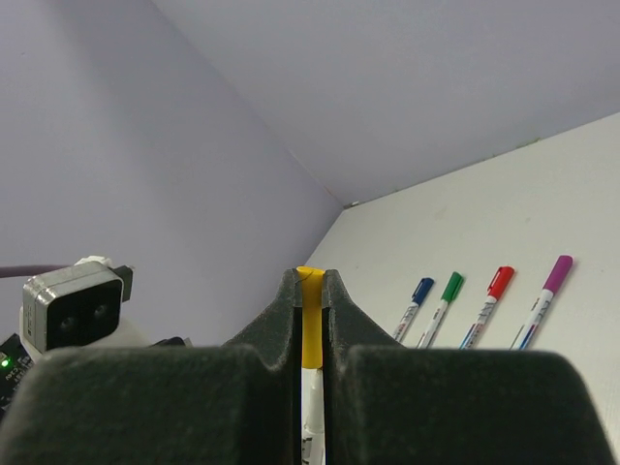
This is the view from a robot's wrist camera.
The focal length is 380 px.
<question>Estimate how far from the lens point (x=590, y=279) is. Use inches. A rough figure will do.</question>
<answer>13 in</answer>
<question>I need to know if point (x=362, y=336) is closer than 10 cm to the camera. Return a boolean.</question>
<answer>true</answer>
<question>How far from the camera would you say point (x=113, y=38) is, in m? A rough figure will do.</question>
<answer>0.78 m</answer>
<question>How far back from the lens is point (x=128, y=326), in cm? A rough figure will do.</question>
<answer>23 cm</answer>
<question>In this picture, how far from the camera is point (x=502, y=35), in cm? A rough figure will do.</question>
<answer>51 cm</answer>
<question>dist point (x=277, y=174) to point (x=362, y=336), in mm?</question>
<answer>874 mm</answer>
